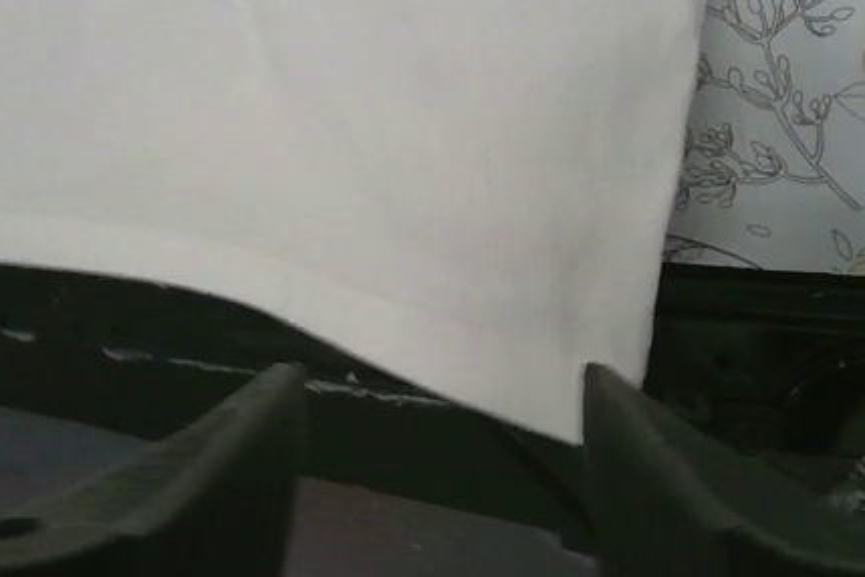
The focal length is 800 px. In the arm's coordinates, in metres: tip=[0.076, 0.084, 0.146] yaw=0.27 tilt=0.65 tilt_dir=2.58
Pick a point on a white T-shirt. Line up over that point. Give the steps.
White T-shirt: pixel (325, 57)
Going straight down, the gripper lands at: (627, 199)
Offset right in the picture ~ -0.113 m
Offset up in the picture ~ 0.037 m
Picture right, in the arm's axes = (cos(yaw), sin(yaw)) = (cos(0.27), sin(0.27)) = (0.964, 0.267)
Picture up, in the arm's axes = (-sin(yaw), cos(yaw)) = (-0.267, 0.964)
Move = offset right * picture right + offset up * picture up = -0.113 * (0.964, 0.267) + 0.037 * (-0.267, 0.964) = (-0.119, 0.005) m
Goal = tip + move = (0.076, 0.084) + (-0.119, 0.005) = (-0.043, 0.089) m
Length of the move = sqrt((-0.119)**2 + 0.005**2) = 0.119 m
Already lined up (within 0.02 m)? 0.119 >= 0.02, so no
